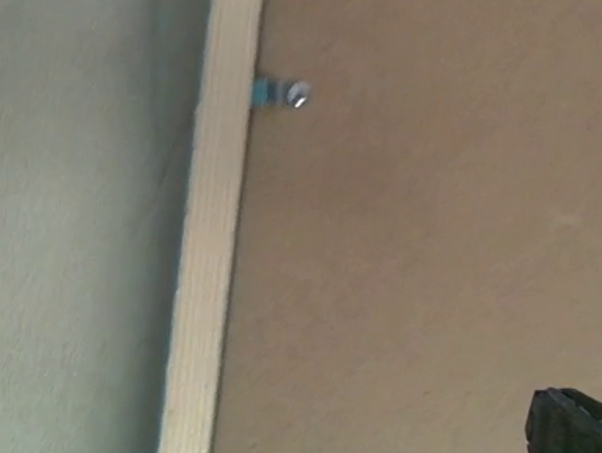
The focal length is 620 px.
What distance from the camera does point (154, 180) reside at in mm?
199

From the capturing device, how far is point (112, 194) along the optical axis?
19.1cm

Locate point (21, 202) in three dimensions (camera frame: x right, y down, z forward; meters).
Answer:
(-0.083, -0.007, 0.175)

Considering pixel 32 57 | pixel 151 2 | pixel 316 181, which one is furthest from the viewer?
pixel 316 181

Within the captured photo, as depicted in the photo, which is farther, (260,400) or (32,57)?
(260,400)

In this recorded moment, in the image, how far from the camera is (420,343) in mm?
239

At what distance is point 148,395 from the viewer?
0.648 feet

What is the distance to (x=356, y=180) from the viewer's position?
22.8cm

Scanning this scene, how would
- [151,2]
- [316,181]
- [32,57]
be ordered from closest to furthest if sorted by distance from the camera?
1. [32,57]
2. [151,2]
3. [316,181]

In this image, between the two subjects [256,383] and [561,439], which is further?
[256,383]

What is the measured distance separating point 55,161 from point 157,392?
8.1 cm

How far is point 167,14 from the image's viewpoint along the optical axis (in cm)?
20.1

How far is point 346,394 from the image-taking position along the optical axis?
229 millimetres

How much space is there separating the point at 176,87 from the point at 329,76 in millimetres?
56

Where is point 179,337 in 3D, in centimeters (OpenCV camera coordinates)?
(-3.7, 3.4, 18.8)

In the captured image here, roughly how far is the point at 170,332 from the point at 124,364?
0.018 meters

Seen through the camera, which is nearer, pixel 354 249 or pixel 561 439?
pixel 561 439

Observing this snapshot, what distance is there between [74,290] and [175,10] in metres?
0.098

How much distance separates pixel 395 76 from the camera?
0.233 m

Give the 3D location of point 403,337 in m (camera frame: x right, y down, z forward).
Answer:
(0.038, 0.042, 0.237)

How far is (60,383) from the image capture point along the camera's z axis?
18.2 cm

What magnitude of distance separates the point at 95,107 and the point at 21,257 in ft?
0.169

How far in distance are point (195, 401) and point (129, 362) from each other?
25 millimetres
